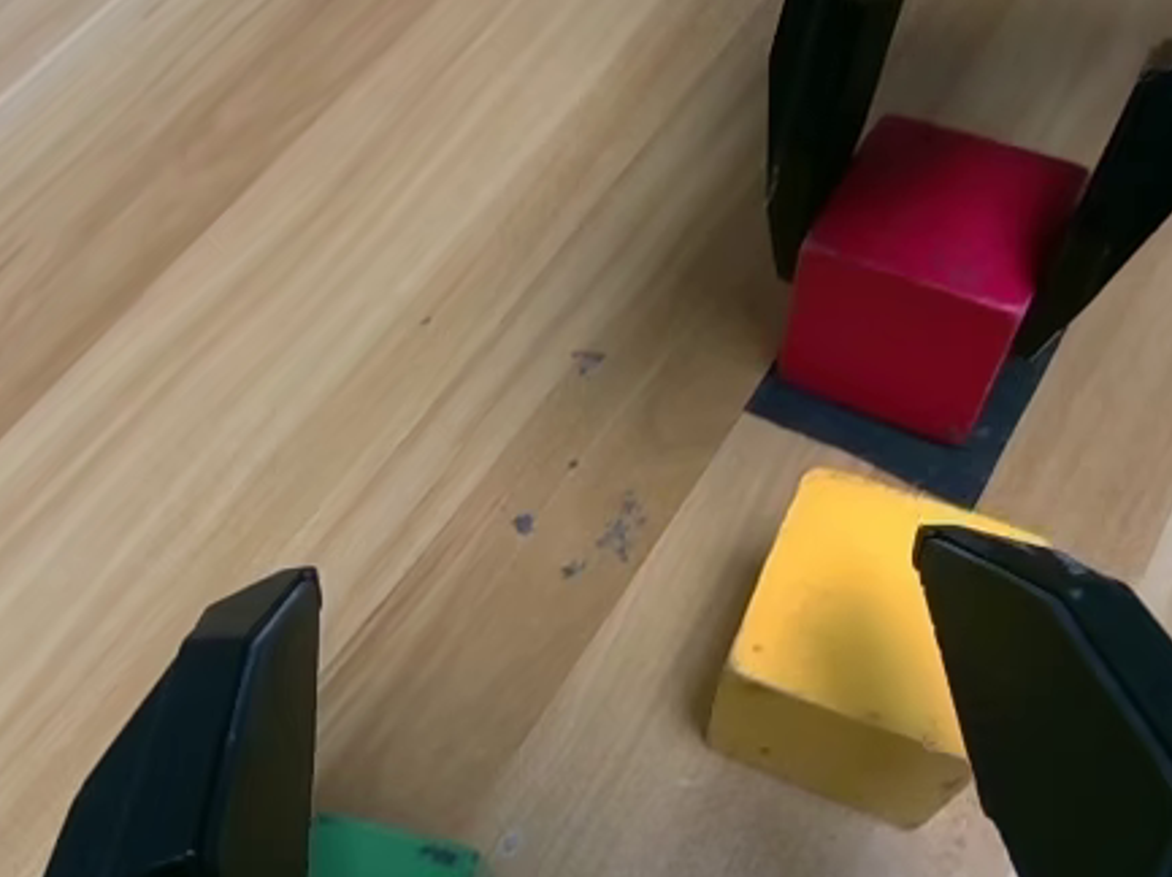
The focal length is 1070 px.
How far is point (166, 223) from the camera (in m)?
0.262
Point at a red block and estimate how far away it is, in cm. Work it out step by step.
Location: (927, 253)
Edges: (856, 409), (978, 137)
Apparent span = sqrt((978 - 856)**2 + (409 - 137)**2) = 298 px
Physical span ~ 5.4 cm
Distance = focal length * physical span / apparent span = 1070 * 5.4 / 298 = 19.4 cm
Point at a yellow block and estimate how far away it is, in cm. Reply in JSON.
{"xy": [835, 699], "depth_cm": 15.1}
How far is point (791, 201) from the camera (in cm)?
19.2
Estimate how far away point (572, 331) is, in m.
0.235
